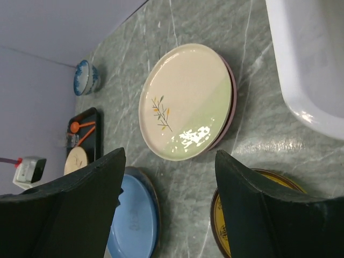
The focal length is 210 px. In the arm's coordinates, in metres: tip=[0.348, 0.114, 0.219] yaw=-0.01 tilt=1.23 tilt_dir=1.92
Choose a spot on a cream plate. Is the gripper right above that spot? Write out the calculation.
Cream plate: at (186, 101)
Spot straight below the gripper: (278, 162)
Error right in the image ≈ -0.130 m
Error up in the image ≈ 0.108 m
Image right, in the arm's axes = (cos(yaw), sin(yaw)) = (cos(-0.01), sin(-0.01)) = (1.000, -0.010)
Image up, in the arm's axes = (-sin(yaw), cos(yaw)) = (0.010, 1.000)
Move = error right * image right + error up * image up = -0.130 * (1.000, -0.010) + 0.108 * (0.010, 1.000) = (-0.129, 0.109) m
New position = tip + move = (0.348, 0.114) + (-0.129, 0.109) = (0.219, 0.223) m
Length of the move = sqrt((-0.129)^2 + 0.109^2) = 0.169 m
Lined up (within 0.02 m)? 0.169 >= 0.02, so no
